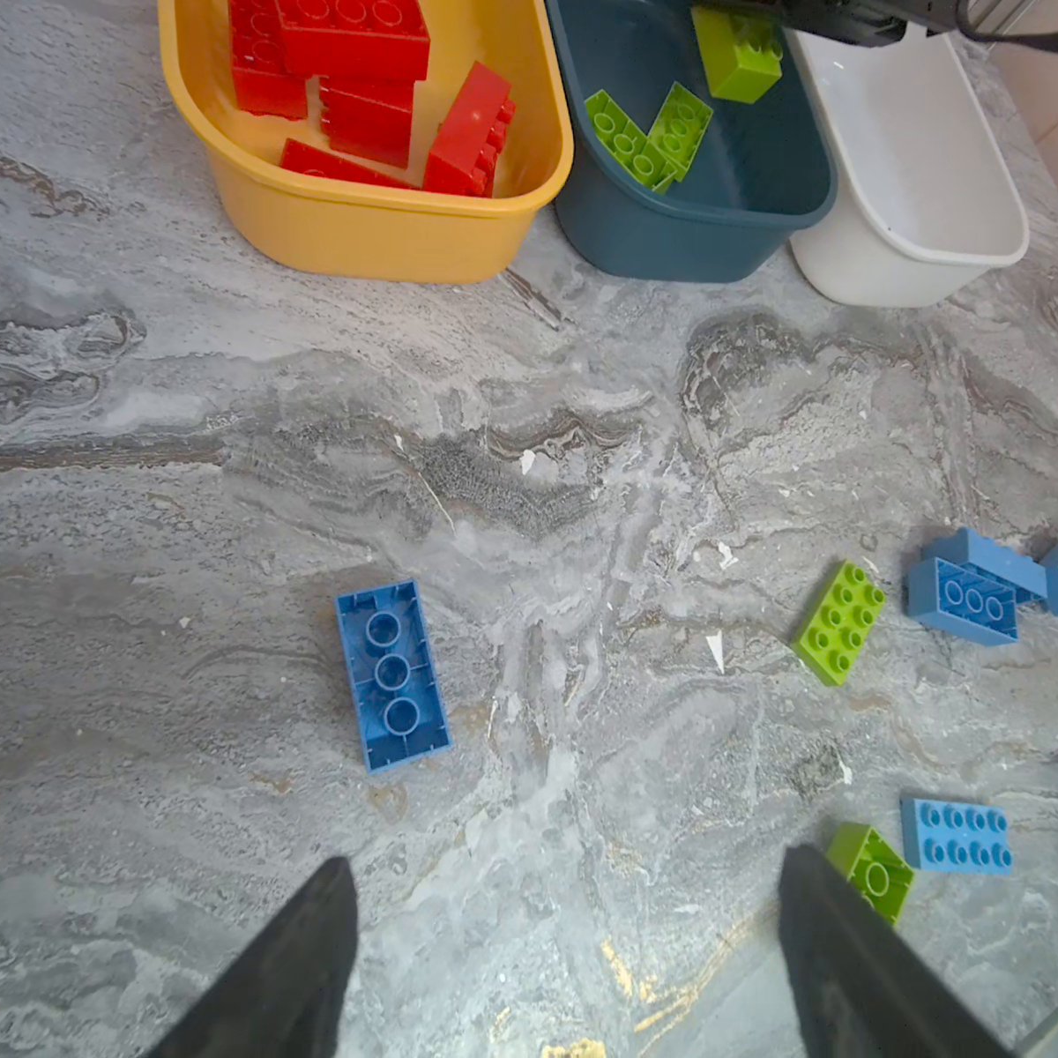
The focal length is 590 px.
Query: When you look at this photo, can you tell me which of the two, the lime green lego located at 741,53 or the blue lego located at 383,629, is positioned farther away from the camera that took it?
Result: The lime green lego.
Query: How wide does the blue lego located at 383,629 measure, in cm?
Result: 3.1 centimetres.
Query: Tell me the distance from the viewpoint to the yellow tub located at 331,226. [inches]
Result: 9.6 inches.
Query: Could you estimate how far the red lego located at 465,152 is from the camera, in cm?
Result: 26.2 centimetres.
